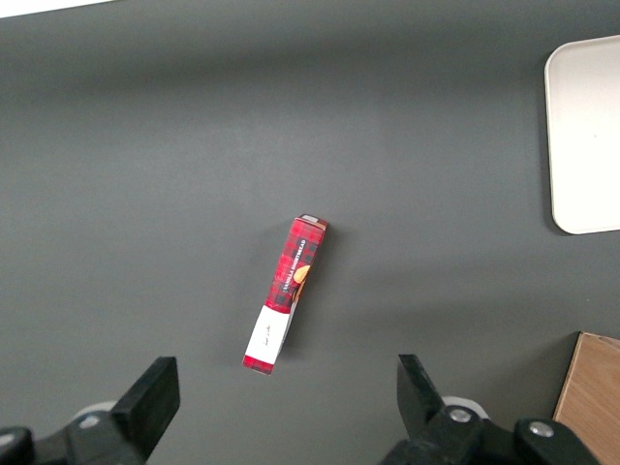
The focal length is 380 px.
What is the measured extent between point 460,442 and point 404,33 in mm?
567

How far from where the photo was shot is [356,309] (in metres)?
0.580

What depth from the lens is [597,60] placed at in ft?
1.721

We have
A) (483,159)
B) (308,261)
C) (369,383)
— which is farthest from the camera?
(369,383)

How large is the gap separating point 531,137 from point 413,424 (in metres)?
0.551

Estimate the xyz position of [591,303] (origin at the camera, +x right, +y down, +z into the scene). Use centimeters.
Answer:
(42.0, 10.0, 56.2)

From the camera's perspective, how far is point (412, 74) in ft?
1.764

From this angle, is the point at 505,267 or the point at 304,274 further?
the point at 505,267

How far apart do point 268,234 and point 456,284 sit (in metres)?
0.295

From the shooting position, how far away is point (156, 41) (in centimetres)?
55.2

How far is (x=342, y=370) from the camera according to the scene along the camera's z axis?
1.941 ft

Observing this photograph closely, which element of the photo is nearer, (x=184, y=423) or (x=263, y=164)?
(x=263, y=164)

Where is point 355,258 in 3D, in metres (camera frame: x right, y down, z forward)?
(0.064, 0.031, 0.572)

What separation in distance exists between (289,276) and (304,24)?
361 millimetres

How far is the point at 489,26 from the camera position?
52.6 centimetres

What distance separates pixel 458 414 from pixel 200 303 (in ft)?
1.777

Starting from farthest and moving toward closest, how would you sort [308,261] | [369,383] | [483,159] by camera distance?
[369,383] > [483,159] > [308,261]

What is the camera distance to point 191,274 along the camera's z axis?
1.921 ft

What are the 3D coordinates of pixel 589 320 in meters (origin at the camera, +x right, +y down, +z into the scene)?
(0.419, 0.125, 0.565)

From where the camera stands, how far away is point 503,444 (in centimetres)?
9.6

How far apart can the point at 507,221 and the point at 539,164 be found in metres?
0.094

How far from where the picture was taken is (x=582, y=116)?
53.4 cm

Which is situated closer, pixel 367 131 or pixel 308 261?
pixel 308 261
